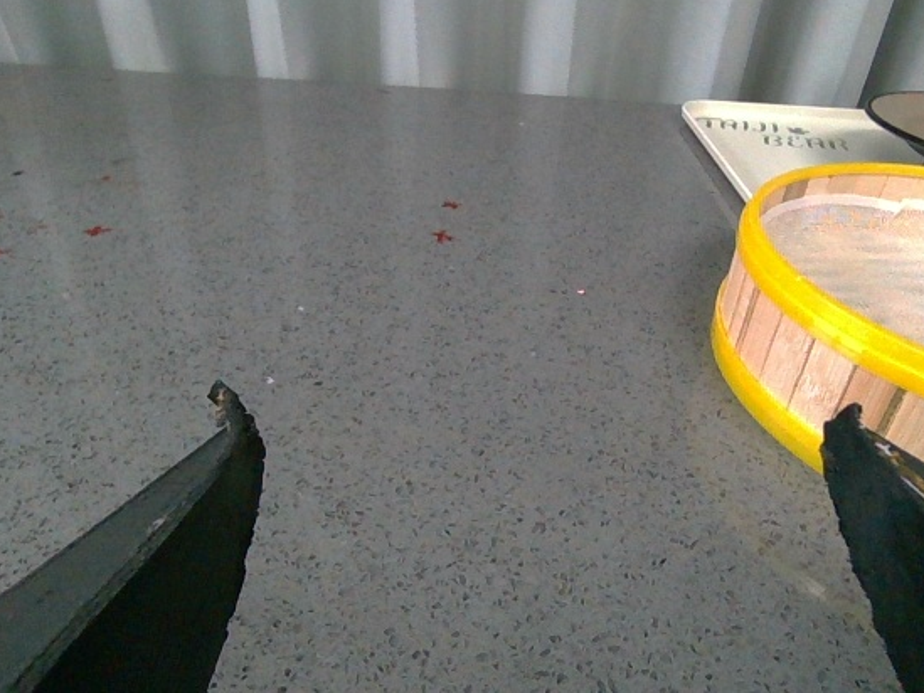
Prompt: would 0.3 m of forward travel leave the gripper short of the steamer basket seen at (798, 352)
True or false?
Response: False

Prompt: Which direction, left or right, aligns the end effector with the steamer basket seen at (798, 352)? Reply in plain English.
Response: The steamer basket seen at (798, 352) lies to the gripper's right.

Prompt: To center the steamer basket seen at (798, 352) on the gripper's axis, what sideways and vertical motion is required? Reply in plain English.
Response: Aligning the claw with the steamer basket seen at (798, 352) in the gripper's own frame takes 0.116 m to the right and 0.078 m down.

